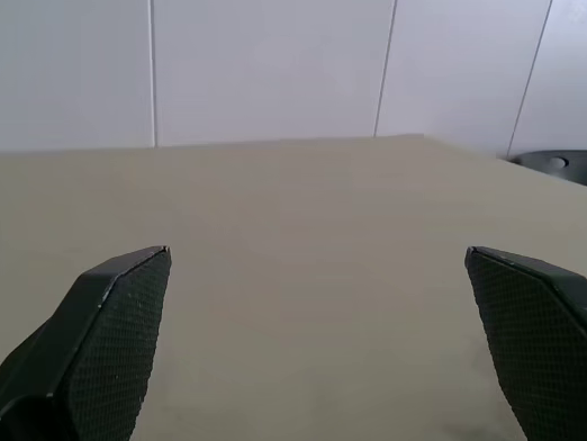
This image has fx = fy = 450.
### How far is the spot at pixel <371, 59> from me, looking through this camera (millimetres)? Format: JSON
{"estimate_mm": 737}

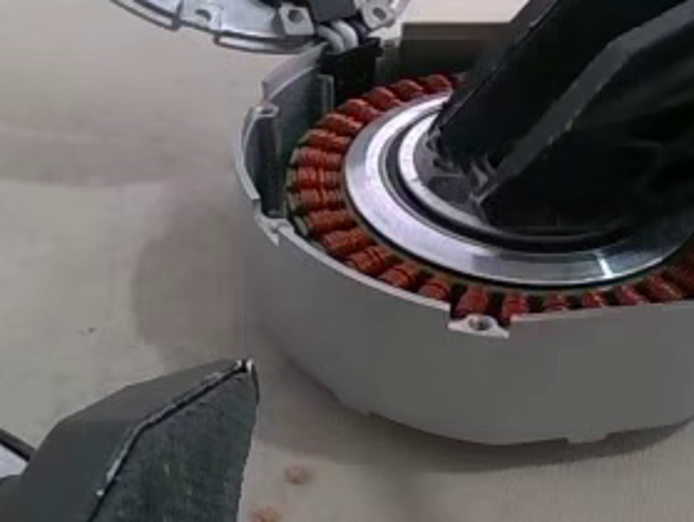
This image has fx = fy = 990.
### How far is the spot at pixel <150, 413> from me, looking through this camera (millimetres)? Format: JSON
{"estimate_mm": 82}

